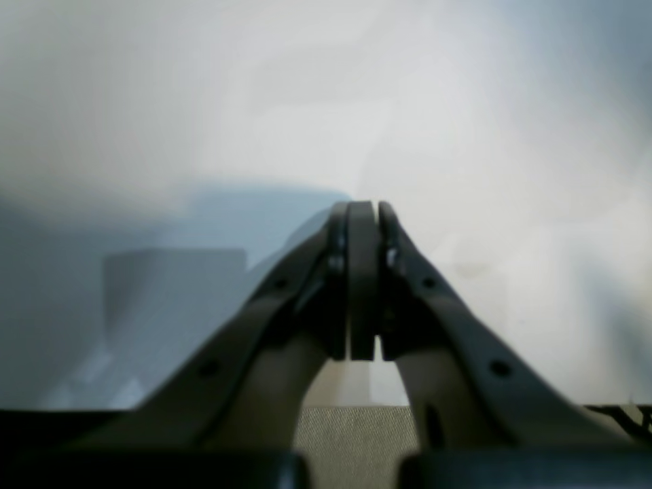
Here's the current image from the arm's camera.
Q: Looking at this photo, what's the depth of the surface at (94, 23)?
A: ~12.6 cm.
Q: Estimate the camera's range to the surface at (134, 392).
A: ~15.1 cm.
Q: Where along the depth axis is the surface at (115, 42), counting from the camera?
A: ~12.7 cm.
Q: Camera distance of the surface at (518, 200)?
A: ~13.0 cm.
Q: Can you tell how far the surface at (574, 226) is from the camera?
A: ~13.0 cm.
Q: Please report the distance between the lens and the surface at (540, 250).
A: ~13.3 cm.
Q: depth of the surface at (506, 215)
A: ~13.2 cm.
